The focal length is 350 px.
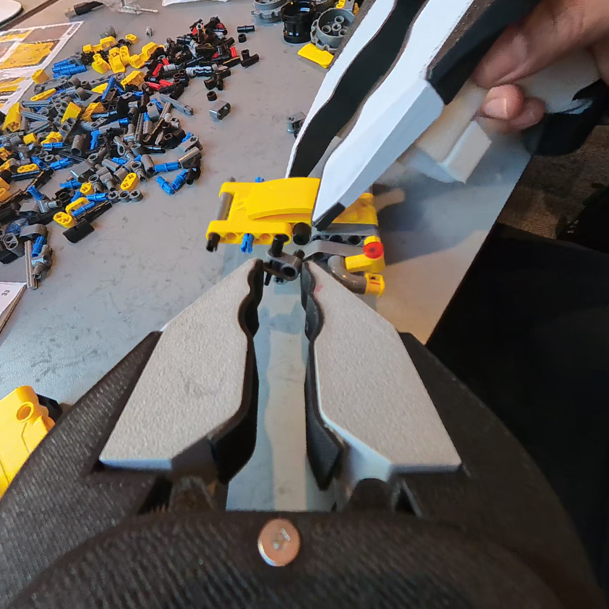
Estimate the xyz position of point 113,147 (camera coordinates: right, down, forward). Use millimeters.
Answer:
(-141, -115, 245)

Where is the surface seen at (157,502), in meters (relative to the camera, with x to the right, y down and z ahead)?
(-0.026, 0.034, 0.060)

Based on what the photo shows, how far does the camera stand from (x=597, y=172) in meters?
1.054

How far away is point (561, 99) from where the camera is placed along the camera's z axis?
0.175 m

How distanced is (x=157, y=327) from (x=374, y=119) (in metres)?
0.138

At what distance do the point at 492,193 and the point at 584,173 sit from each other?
1.150 meters

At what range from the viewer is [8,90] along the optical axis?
0.320 m

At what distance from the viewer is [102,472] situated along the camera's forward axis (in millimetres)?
61

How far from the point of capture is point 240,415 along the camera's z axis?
0.072m

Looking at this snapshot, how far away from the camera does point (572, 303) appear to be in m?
0.255

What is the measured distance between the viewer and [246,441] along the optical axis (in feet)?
0.250

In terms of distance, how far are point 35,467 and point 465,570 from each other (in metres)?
0.071

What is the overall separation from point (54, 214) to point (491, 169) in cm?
27.2

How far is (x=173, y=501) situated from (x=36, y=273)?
0.655 ft

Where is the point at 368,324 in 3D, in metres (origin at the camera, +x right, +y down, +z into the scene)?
(0.017, 0.006, 0.099)

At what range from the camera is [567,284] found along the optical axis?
26.4 centimetres

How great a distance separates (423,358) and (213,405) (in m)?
0.052

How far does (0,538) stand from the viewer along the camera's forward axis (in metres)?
0.051
